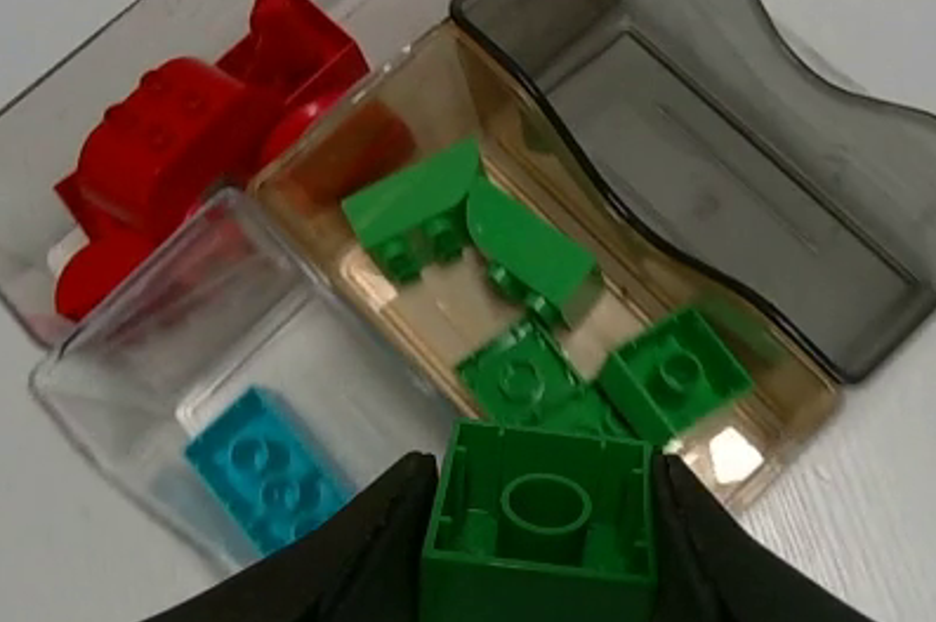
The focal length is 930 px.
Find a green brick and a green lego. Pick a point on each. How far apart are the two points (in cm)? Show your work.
Green brick: pixel (406, 217), depth ≈ 28.9 cm
Green lego: pixel (538, 559), depth ≈ 12.8 cm
Offset in the image plane ≈ 8.9 cm
Depth offset = 28.9 - 12.8 = 16.1 cm
Straight-line distance = sqrt(offset in the image plane^2 + depth offset^2) = sqrt(8.9^2 + 16.1^2) = 18.4 cm
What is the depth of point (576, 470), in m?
0.141
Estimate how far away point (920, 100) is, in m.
0.327
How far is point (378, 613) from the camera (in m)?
0.099
